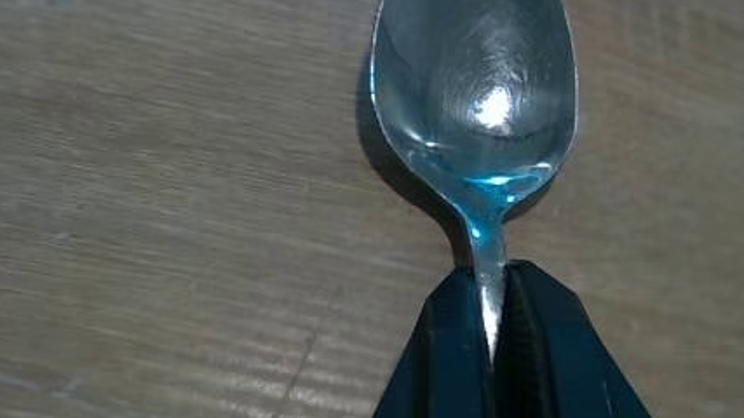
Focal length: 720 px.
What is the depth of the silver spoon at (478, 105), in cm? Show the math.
Physical size ≈ 3.4 cm
Edge pixels: (383, 131), (576, 80)
Size in the image = √((576 - 383)² + (131 - 80)²) = 200 px
Distance from the camera = focal length × physical size / size in the image = 720 × 3.4 / 200 = 12.2 cm
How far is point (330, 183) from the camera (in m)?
0.115
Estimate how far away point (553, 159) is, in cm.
11.5
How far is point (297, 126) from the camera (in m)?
0.134
